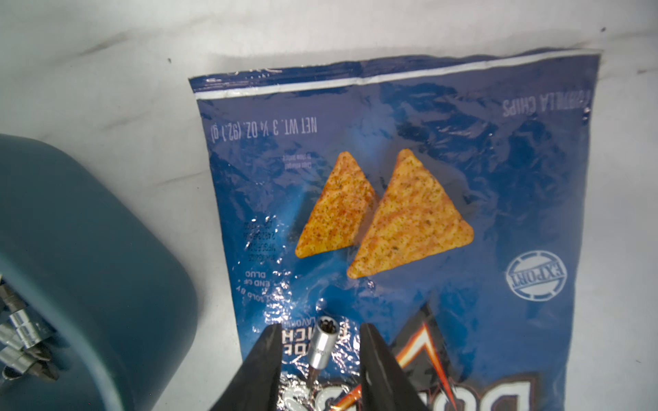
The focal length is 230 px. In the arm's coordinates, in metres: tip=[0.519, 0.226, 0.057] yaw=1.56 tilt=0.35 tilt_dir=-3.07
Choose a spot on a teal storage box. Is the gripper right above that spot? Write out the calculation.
Teal storage box: pixel (85, 263)
Spot straight below the gripper: (324, 313)
Offset right in the picture ≈ -0.088 m
Offset up in the picture ≈ 0.031 m
Picture right, in the arm's axes = (cos(yaw), sin(yaw)) = (cos(1.56), sin(1.56)) = (0.011, 1.000)
Picture up, in the arm's axes = (-sin(yaw), cos(yaw)) = (-1.000, 0.011)
Move = offset right × picture right + offset up × picture up = -0.088 × (0.011, 1.000) + 0.031 × (-1.000, 0.011) = (-0.032, -0.088) m
Goal = tip + move = (0.519, 0.226) + (-0.032, -0.088) = (0.487, 0.138) m
Distance to move = √((-0.032)² + (-0.088)²) = 0.094 m
Lined up (within 0.02 m)? 0.094 ≥ 0.02, so no
